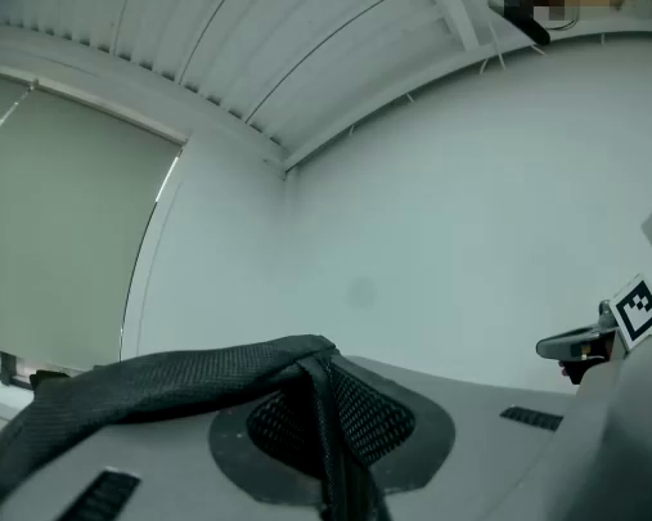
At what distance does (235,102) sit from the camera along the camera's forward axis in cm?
137.0

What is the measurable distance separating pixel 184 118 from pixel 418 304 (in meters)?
2.184

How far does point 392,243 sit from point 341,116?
129.9 cm

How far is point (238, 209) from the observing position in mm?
1500

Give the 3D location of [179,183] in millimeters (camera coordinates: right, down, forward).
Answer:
(-1054, -566, 1147)

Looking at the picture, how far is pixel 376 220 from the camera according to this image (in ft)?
3.910

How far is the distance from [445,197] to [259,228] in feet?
4.628

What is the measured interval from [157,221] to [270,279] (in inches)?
38.00

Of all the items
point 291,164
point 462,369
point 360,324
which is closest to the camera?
point 462,369

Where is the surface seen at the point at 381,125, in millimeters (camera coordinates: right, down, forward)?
(480, -1162, 1452)

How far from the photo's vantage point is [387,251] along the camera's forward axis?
1.074 metres

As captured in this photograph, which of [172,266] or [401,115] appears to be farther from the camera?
[401,115]

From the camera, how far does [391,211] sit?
44.86 inches

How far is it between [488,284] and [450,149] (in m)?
0.842

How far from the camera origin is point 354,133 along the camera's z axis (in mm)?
1647

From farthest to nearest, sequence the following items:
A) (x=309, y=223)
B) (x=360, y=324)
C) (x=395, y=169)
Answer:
(x=309, y=223)
(x=395, y=169)
(x=360, y=324)

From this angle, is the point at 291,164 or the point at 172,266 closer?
the point at 172,266

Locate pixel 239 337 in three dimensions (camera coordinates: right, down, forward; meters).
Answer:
(-0.636, 0.572, 1.302)

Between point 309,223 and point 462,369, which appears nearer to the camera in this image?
point 462,369

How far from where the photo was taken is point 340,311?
1.142 m

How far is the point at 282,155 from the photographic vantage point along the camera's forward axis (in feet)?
6.290

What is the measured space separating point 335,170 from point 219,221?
3.487 ft

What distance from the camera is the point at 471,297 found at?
727 millimetres
